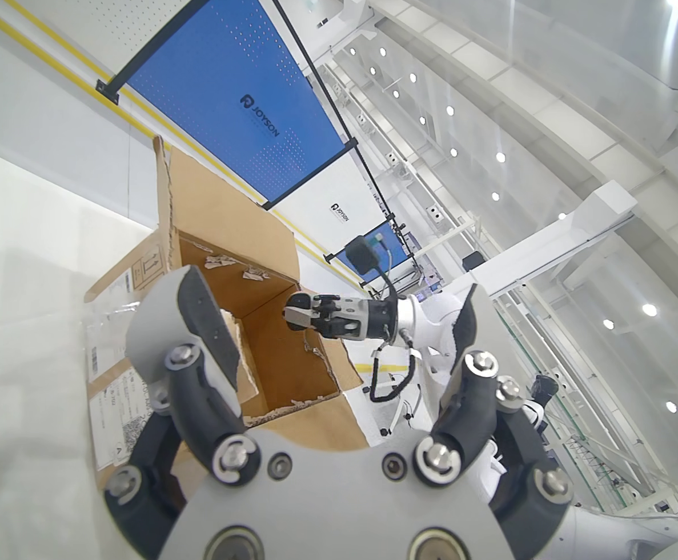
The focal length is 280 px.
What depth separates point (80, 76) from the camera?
1.36 metres

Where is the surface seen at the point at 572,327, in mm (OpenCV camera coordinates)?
(7138, 1461, 8093)

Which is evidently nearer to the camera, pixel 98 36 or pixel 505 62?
pixel 98 36

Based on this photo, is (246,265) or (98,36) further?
(98,36)

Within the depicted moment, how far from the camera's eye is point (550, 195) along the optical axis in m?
7.27

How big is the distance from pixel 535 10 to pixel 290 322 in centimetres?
981.6

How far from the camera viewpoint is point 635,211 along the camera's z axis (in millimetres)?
5389

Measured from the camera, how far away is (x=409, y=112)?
354.65 inches

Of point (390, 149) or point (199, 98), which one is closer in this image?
point (199, 98)

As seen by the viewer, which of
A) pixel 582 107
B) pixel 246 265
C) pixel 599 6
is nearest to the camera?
pixel 246 265

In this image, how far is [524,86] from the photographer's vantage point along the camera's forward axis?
6.64 metres

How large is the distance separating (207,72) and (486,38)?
9.09m

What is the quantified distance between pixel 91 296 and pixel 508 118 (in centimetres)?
972.4

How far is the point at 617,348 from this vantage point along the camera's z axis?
7472mm

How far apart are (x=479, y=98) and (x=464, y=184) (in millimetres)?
2479

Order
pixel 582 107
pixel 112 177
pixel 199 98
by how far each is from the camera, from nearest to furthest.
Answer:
pixel 112 177, pixel 199 98, pixel 582 107

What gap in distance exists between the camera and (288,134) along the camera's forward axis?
222.9 centimetres

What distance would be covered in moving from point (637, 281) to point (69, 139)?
10085 mm

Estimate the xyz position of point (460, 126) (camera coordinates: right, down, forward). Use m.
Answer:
(3.779, -4.779, 8.250)

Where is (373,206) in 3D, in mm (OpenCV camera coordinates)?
(430, -916, 3388)

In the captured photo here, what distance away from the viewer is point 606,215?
214.37 inches

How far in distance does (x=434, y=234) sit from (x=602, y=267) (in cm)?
464.6

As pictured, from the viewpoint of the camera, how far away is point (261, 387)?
544mm
